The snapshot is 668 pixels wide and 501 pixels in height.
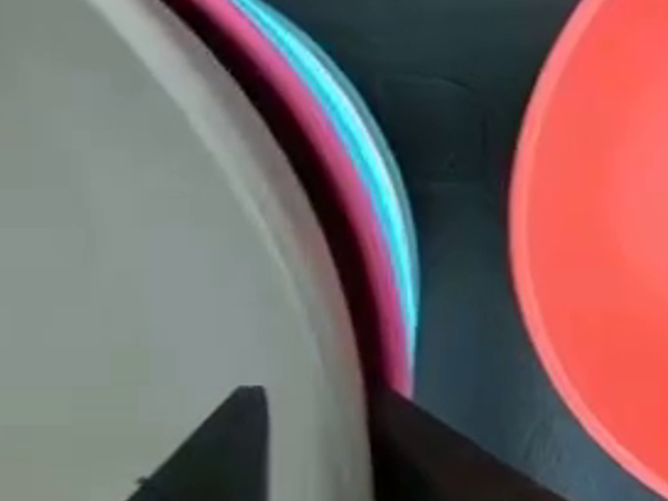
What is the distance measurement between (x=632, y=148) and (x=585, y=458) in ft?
0.341

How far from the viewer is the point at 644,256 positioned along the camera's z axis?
0.213 m

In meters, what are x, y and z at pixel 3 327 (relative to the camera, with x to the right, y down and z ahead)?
(-0.056, 0.013, 0.129)

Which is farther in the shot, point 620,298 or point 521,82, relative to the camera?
point 521,82

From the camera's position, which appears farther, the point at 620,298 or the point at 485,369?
the point at 485,369

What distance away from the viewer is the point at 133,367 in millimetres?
125

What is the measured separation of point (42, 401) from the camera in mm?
131

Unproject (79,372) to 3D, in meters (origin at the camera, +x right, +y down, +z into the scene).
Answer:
(-0.043, 0.020, 0.128)

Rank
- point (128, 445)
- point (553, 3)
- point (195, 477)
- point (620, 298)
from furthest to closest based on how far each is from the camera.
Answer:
point (553, 3)
point (620, 298)
point (128, 445)
point (195, 477)

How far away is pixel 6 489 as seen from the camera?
0.134 m

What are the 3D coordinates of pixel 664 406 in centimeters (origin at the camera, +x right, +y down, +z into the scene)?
(7.5, 3.6, 19.2)

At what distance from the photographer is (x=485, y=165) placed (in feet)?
0.797

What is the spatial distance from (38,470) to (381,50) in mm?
159

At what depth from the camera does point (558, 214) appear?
0.626 ft

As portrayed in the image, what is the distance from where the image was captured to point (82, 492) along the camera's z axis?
130 mm

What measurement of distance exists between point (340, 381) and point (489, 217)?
0.556ft

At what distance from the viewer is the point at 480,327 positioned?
0.255 metres

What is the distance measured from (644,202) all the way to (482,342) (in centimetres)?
6.8

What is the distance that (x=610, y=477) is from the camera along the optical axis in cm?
26.0

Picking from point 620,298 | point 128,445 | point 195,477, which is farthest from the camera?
point 620,298

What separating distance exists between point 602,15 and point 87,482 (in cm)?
13.6

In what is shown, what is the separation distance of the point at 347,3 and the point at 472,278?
0.091m

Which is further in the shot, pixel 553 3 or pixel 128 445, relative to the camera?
pixel 553 3
